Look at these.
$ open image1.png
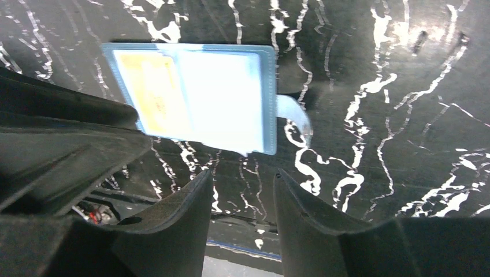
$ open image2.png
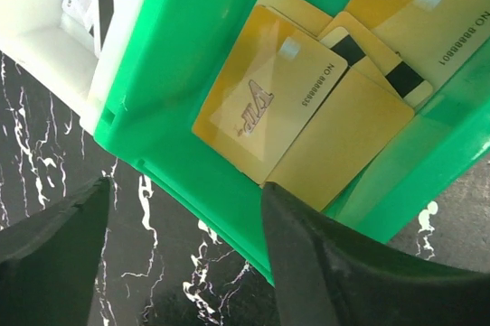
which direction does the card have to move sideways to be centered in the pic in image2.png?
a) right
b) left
b) left
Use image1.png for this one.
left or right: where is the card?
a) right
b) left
b) left
